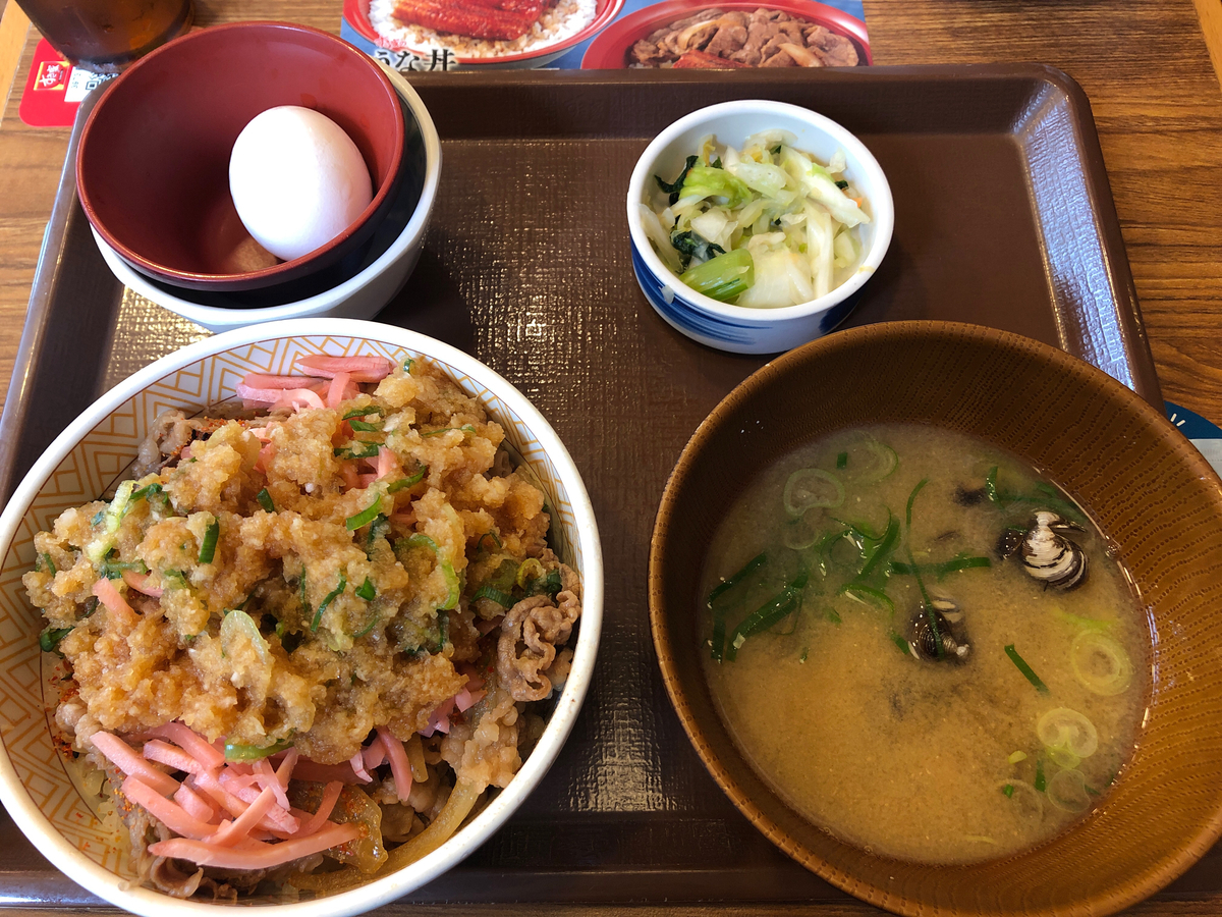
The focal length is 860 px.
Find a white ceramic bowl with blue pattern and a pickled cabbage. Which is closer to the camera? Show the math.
White ceramic bowl with blue pattern: at (743, 318), depth ≈ 25.3 cm
Pickled cabbage: at (758, 221), depth ≈ 28.4 cm
Depths: 25.3 < 28.4
Closer: white ceramic bowl with blue pattern
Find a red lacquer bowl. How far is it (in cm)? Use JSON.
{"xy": [195, 145], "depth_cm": 28.1}
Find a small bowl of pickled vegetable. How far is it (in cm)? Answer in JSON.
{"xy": [756, 225], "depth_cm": 28.3}
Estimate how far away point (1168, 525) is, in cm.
21.5
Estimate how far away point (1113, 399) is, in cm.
21.3
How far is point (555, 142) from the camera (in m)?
0.312
